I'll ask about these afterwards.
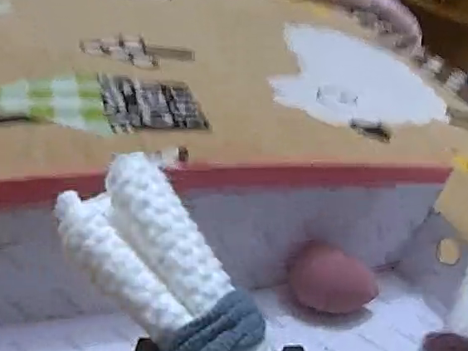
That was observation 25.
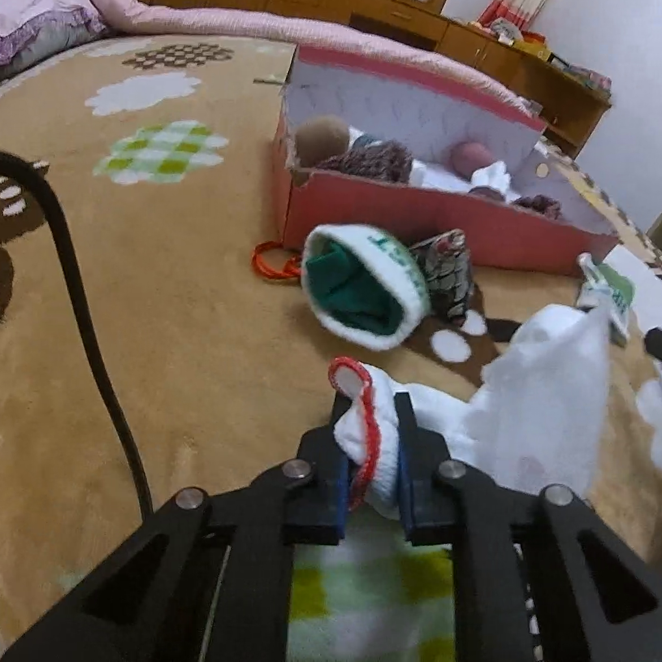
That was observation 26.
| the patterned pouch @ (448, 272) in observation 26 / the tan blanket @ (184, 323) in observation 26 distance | 12 centimeters. |
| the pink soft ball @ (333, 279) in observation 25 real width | 4 centimeters. |
